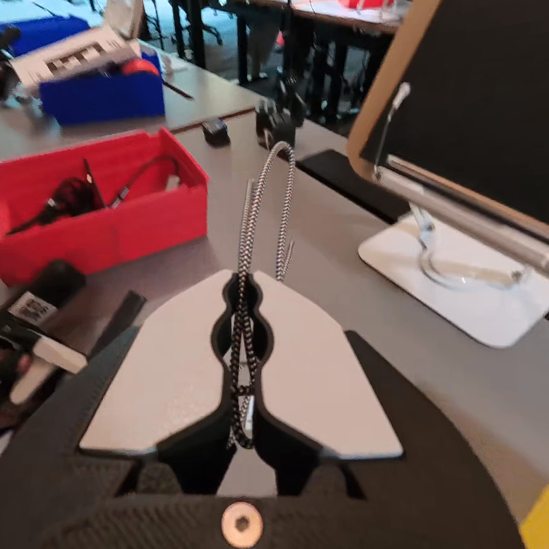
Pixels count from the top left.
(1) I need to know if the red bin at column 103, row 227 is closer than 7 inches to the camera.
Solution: Nope
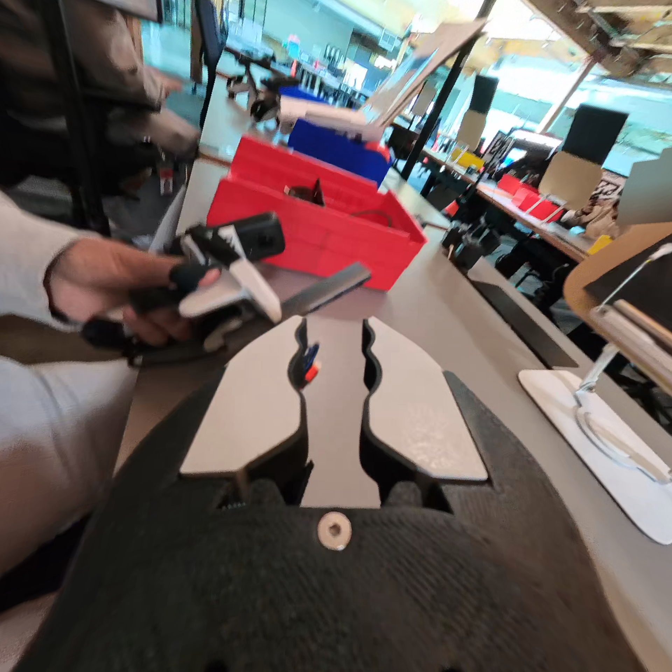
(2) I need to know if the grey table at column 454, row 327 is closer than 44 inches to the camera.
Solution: Yep
